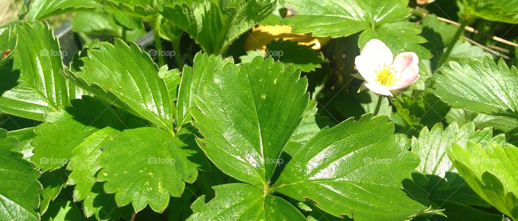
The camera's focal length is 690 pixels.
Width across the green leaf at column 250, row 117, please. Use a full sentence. The width of the green leaf at column 250, row 117 is 4.7 cm.
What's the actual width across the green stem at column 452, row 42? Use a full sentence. A gripper closing on the green stem at column 452, row 42 needs an opening of about 0.2 cm.
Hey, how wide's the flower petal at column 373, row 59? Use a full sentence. The flower petal at column 373, row 59 is approximately 1.4 cm in width.
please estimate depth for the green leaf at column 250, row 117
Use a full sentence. The estimated depth of the green leaf at column 250, row 117 from the camera is 27.0 cm.
